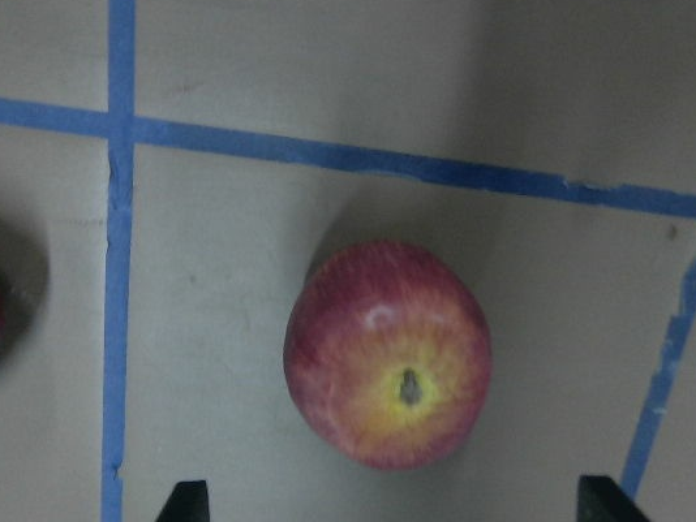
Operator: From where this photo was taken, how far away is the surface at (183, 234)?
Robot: Maybe 24.7 centimeters.
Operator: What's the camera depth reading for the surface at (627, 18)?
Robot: The camera is 22.4 centimeters from the surface at (627, 18).
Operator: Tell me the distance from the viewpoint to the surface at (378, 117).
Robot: Depth: 23.3 centimeters.
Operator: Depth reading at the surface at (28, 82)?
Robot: I'd estimate 22.9 centimeters.
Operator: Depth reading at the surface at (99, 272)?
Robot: 25.1 centimeters.
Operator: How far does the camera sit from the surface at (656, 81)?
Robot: It's 23.0 centimeters away.
